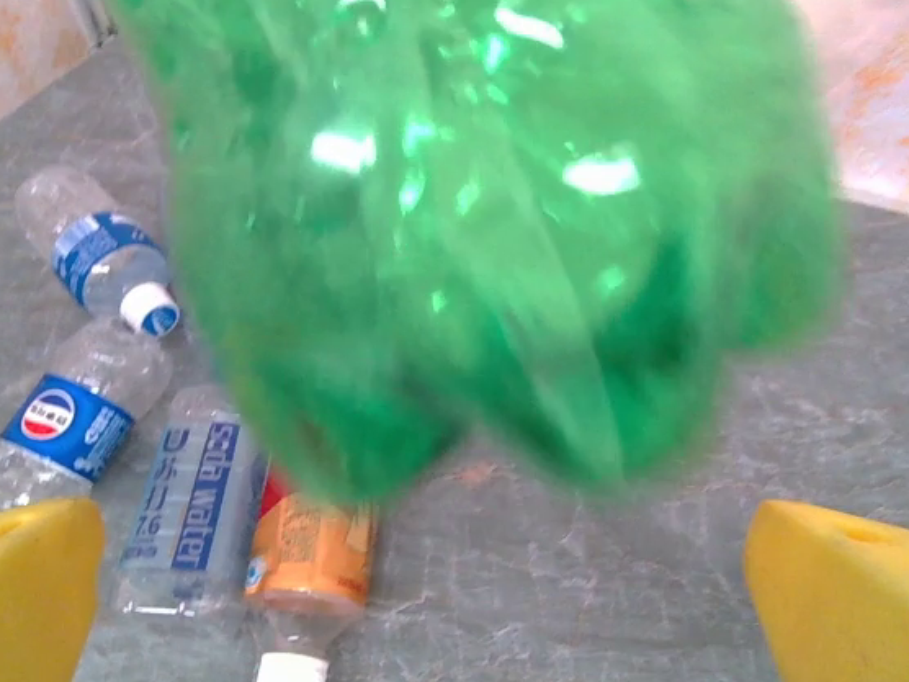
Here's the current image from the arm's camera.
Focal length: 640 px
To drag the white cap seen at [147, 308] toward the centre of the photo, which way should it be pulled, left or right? Right
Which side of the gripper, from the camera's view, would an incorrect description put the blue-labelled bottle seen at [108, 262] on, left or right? Right
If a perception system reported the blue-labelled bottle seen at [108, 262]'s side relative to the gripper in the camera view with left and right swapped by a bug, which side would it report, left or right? Right
